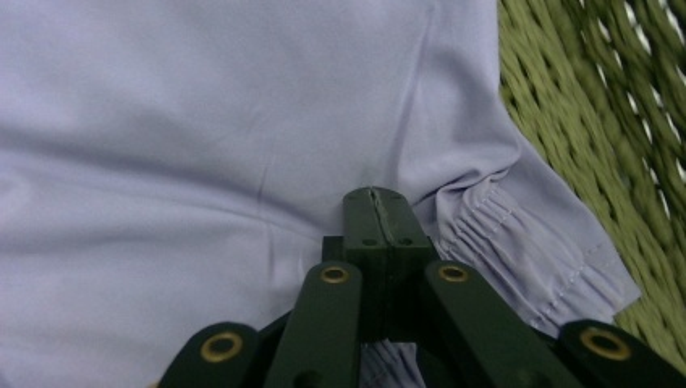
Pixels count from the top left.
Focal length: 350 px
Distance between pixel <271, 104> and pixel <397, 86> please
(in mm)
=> Roughly 48 millimeters in a straight line.
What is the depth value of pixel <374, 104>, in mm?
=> Its depth is about 132 millimeters.
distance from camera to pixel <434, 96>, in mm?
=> That's 134 millimeters.
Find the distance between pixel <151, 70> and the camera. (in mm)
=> I'd estimate 116 millimeters.
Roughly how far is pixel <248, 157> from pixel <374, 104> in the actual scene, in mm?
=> I get 50 millimeters.
